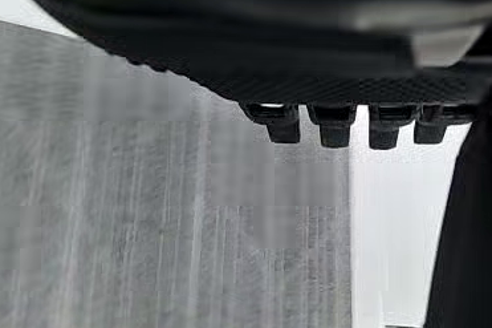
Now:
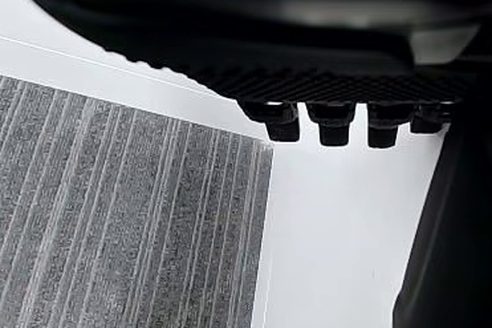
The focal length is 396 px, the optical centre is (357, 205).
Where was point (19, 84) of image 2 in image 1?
hidden
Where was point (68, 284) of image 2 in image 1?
[219, 235]
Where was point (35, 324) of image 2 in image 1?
[203, 269]
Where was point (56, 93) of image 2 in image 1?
hidden
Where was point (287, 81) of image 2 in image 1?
on the gripper
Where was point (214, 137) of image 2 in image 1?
hidden
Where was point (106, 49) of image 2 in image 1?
on the gripper
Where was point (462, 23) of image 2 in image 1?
on the gripper
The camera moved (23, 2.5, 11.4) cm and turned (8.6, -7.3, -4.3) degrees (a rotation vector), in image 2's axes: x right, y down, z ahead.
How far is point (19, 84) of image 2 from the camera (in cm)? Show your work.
Match in image 1: hidden, so can't triangulate
Estimated depth ≈ 54.4 cm
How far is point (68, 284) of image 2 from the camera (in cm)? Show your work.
Match in image 1: (219, 235)
Lens distortion: small
With the camera's turn undone = (219, 235) rotated by (-8.6, 7.3, 4.3) degrees = (267, 285)
Shift in x = 267 - 68 = 199 px
Pixels from centre = 267 - 357 = -90 px
Depth = (focal length * move right - pixels from centre * move ahead) / shift = (396 * 23 - (-90) * 11.4) / 199 = (9108 - (-1026)) / 199 = 10134 / 199 = 50.9 cm
